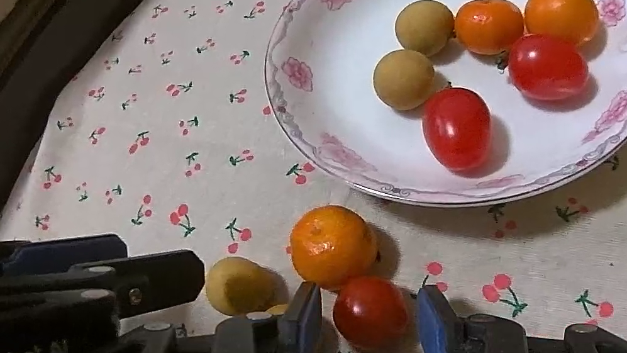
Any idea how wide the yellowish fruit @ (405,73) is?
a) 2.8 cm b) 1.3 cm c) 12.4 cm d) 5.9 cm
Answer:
a)
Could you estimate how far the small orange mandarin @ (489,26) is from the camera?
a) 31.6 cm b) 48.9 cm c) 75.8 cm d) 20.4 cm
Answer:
d)
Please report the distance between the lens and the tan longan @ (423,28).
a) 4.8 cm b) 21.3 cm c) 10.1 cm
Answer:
b)
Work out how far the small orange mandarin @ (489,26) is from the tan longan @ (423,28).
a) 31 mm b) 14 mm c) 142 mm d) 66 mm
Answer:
a)
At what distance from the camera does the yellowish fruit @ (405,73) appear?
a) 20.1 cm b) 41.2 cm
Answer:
a)
